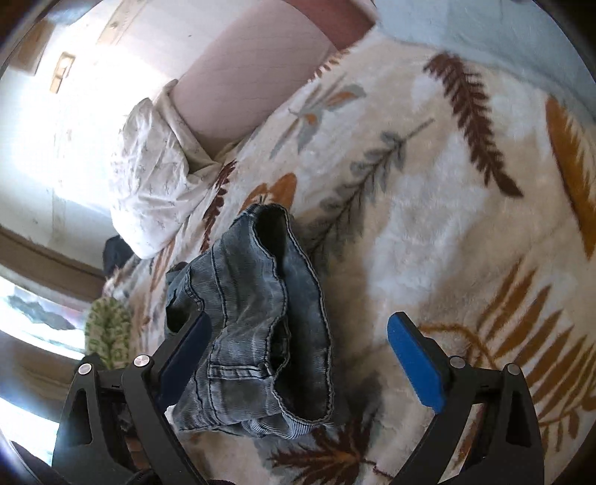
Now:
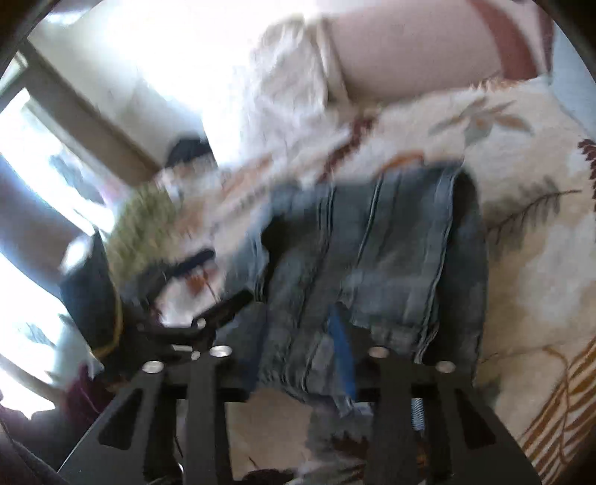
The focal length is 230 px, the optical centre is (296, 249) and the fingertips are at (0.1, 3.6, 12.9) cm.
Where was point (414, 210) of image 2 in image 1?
[246, 261]
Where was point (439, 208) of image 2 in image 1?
[260, 253]
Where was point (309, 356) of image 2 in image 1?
[210, 402]
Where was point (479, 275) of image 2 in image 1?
[312, 293]
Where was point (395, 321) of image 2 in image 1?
[247, 364]
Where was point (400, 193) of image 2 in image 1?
[229, 254]
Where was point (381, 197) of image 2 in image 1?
[217, 266]
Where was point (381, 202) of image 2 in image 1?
[219, 270]
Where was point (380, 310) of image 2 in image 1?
[238, 358]
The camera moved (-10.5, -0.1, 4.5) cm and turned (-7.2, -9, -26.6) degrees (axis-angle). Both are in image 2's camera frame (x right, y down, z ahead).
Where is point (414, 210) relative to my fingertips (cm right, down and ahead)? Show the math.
Match in image 1: (246, 261)
Lens distortion: too large to triangulate
Depth ≈ 15.7 cm
Right of the camera ≈ 9.0 cm
Down from the camera ≈ -3.0 cm
From the fingertips = (right, down, depth) - fingertips = (9.0, -3.0, 15.7) - (0.1, 3.6, 12.9) = (8.9, -6.6, 2.8) cm
Would closing now pinch that exact spot? no
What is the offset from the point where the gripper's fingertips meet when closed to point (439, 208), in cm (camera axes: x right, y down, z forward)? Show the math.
Match in image 1: (260, 253)
Lens distortion: too large to triangulate
Depth ≈ 14.4 cm
Right of the camera ≈ 10.6 cm
Down from the camera ≈ -3.0 cm
From the fingertips = (right, down, depth) - fingertips = (10.6, -3.0, 14.4) - (0.1, 3.6, 12.9) = (10.5, -6.6, 1.5) cm
Would closing now pinch that exact spot? no
